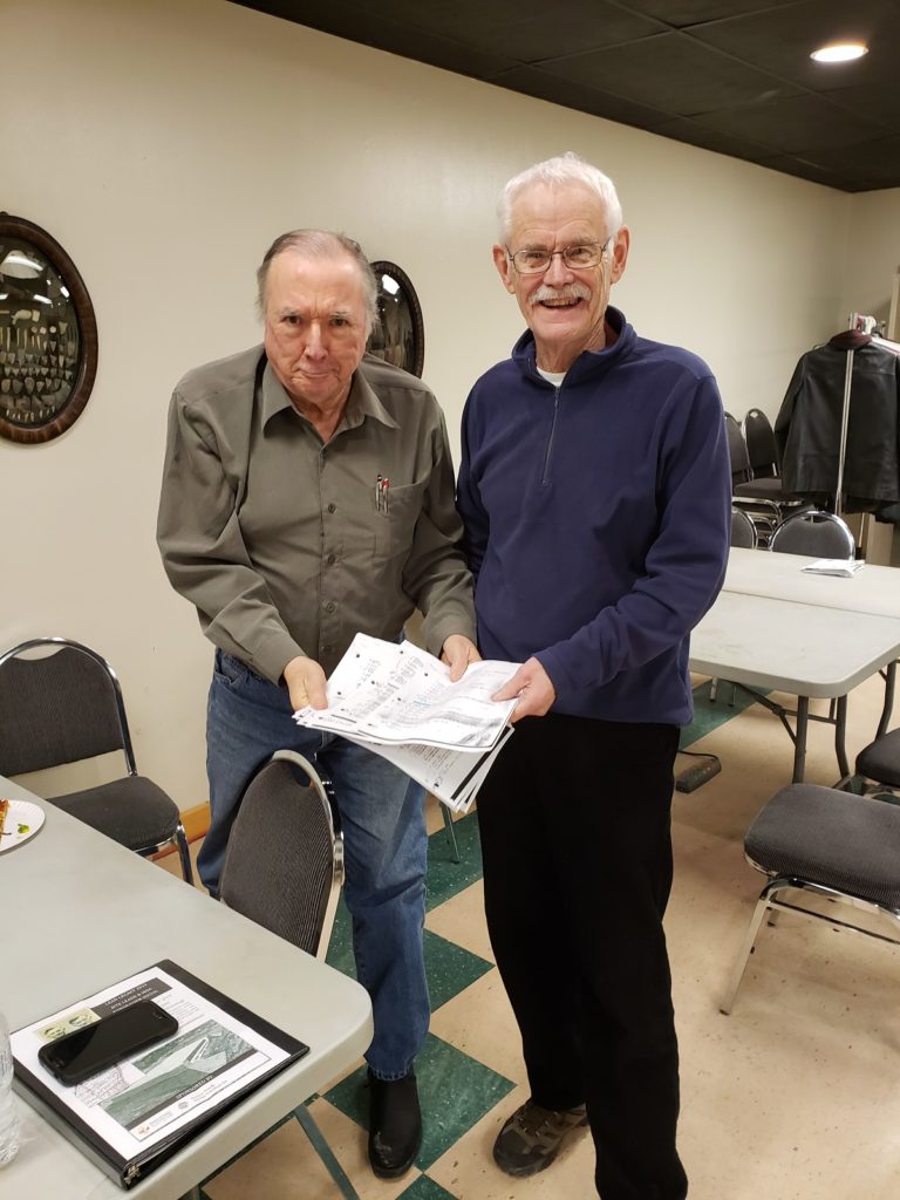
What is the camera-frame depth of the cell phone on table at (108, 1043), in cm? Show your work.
Edges: (47, 1072), (169, 1013)
Actual size across the line of sight ≈ 13.7 cm
Apparent size = √((169 - 47)² + (1072 - 1013)²) = 136 px
Focal length ≈ 930 px
Distance from the camera = focal length · actual size / apparent size = 930 · 13.7 / 136 = 93.7 cm
